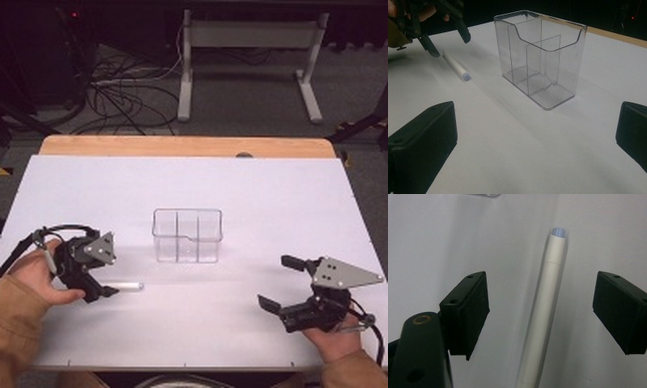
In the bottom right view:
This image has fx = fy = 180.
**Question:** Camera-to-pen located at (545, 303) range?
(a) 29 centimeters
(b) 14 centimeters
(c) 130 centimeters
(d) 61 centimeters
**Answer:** b

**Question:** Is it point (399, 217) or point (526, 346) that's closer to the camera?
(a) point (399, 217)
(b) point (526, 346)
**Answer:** b

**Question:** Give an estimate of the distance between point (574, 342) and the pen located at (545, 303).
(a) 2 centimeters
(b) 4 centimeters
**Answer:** b

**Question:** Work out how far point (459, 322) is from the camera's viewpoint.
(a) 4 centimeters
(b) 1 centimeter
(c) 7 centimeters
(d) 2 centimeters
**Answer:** c

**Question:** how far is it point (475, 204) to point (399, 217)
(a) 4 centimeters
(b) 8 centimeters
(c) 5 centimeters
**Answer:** b

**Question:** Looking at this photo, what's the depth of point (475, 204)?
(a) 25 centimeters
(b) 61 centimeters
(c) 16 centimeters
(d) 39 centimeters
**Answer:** c

